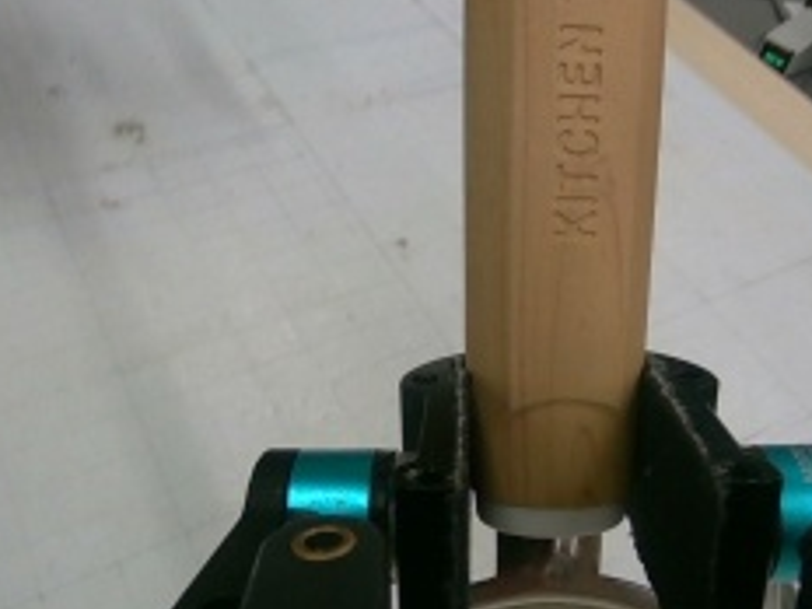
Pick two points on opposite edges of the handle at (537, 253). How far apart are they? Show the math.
Physical size ≈ 2.0 cm
Edge pixels: (467, 253), (649, 253)
Apparent size = 649 − 467 = 182 px
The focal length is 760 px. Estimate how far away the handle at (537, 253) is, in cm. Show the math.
Distance = focal length × physical size ÷ apparent size = 760 × 2.0 ÷ 182 = 8.4 cm
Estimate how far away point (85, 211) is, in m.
0.349
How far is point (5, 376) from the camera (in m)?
0.293
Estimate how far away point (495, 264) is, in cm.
8.3
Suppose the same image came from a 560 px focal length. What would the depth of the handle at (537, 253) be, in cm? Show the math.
Distance = focal length × physical size ÷ apparent size = 560 × 2.0 ÷ 182 = 6.2 cm
